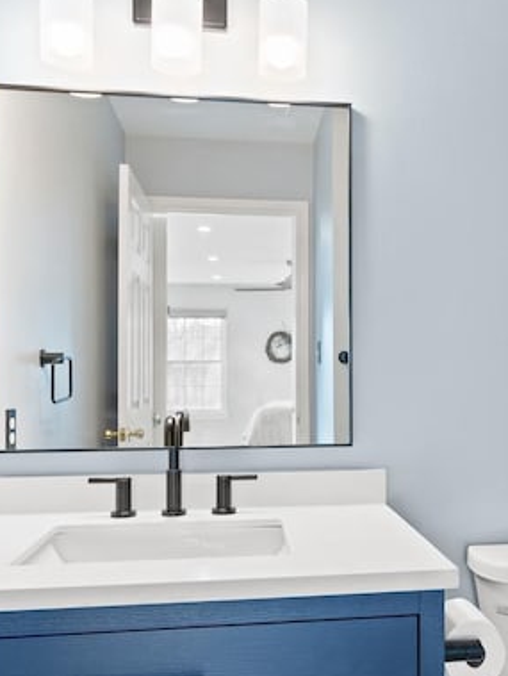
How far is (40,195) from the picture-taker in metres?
1.92

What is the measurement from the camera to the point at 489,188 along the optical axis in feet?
6.43

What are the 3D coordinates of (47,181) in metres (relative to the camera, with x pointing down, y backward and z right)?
(-0.32, -1.91, -0.42)

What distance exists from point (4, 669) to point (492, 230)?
1.35m

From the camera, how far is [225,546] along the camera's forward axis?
66.8 inches

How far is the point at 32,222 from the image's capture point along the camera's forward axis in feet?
6.29

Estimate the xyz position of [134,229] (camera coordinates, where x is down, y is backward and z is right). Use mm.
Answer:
(-224, -1912, -246)

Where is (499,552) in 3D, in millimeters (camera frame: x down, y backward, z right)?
(457, -1793, 524)

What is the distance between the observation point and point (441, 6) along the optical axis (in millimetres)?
1978

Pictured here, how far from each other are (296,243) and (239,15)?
1.65 ft

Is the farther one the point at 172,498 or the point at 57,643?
the point at 172,498

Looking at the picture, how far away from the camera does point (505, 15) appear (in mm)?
1986

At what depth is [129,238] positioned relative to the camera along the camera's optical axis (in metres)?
1.91

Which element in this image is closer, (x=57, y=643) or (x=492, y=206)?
(x=57, y=643)

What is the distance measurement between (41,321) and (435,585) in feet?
3.40

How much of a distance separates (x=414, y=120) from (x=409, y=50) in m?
0.15

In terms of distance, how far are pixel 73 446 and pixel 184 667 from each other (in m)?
0.74

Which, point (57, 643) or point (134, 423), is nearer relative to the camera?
point (57, 643)

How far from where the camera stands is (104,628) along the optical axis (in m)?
1.23

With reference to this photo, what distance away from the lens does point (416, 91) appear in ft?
6.45

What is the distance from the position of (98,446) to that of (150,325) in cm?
28
